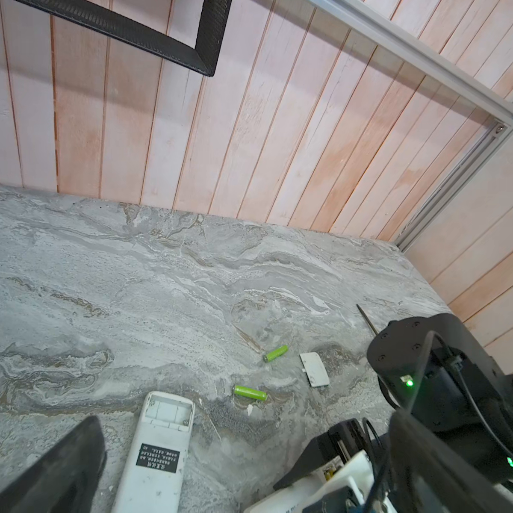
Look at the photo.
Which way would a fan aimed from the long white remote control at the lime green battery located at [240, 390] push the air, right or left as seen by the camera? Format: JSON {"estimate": "right"}
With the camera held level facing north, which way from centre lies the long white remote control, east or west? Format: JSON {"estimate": "west"}
